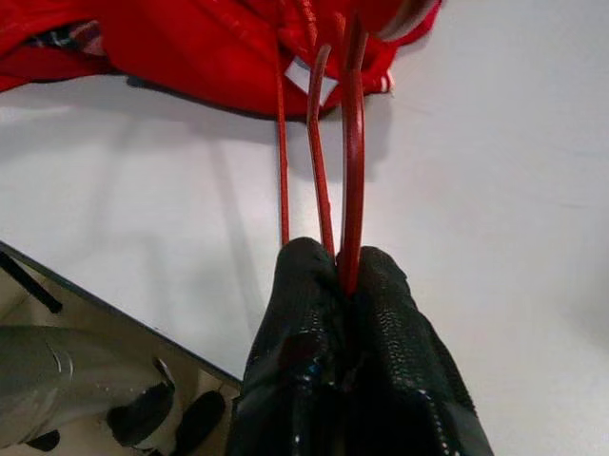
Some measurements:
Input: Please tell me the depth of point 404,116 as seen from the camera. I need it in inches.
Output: 10.2
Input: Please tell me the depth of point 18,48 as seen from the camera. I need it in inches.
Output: 9.8
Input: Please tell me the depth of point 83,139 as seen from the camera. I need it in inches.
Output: 9.5
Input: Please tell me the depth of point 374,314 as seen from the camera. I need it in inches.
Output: 2.6
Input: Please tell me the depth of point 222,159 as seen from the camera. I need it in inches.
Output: 9.1
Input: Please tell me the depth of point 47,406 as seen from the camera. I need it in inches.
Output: 15.2
